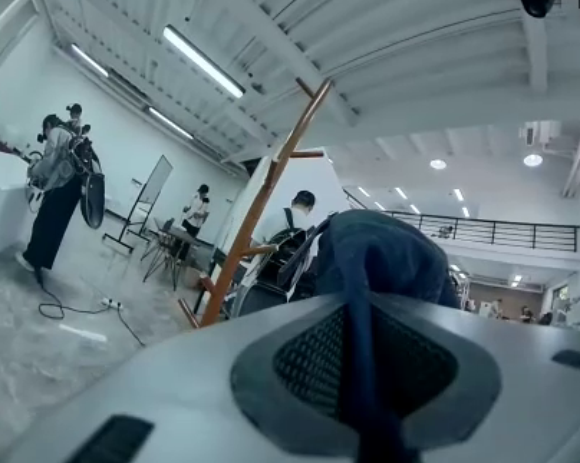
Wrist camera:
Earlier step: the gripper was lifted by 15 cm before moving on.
(1) what is distance of point (x=458, y=113) to the camera
Solution: Measured from the camera, point (x=458, y=113) is 1.37 m away.
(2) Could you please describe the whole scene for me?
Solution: This is a tilted, wide-angle view of a large indoor room with several people standing around in it. A dark blue, fabric-like item is right in front of the camera, with a slanted brown wooden frame near it. A board on a stand, a table and chairs are farther back, and a railing runs along an upper level on the right.
(3) Which of the point at pixel (x=263, y=202) and point (x=319, y=136) is at the front, depth-wise?
Solution: Weighing the point at pixel (x=263, y=202) against point (x=319, y=136) for camera distance, the nearer is the point at pixel (x=263, y=202).
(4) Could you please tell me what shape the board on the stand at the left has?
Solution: The board is rectangular.
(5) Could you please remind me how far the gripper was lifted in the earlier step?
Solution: The gripper was lifted by 15 cm.
(6) Which of point (x=259, y=101) and point (x=187, y=29) is the camera farther from?
Solution: As for point (x=259, y=101) and point (x=187, y=29), the farther away is point (x=259, y=101).
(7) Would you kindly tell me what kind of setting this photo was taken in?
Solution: A large indoor workspace
